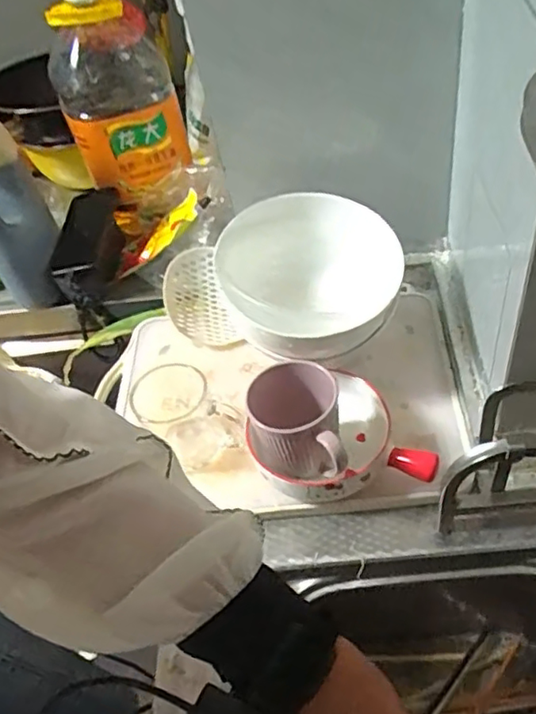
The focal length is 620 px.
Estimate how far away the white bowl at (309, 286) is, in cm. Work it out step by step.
Opposite edges: (215, 273), (404, 273)
Actual size: about 20.9 cm
Size in the image = 404 - 215 = 189 px
Depth = focal length * actual size / size in the image = 620 * 20.9 / 189 = 68.6 cm
